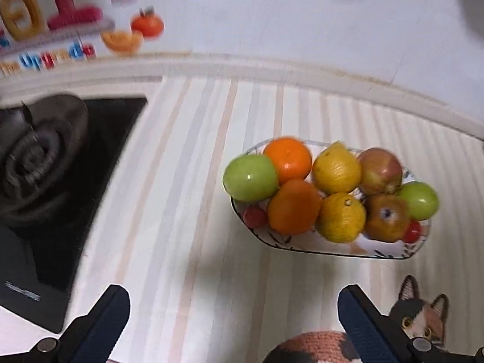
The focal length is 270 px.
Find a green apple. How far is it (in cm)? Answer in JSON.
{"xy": [248, 177], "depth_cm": 29.0}
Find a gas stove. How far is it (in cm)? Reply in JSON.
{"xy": [6, 206], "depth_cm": 31.1}
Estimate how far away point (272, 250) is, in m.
0.326
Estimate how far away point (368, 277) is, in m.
0.308
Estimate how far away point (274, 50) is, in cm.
41.4
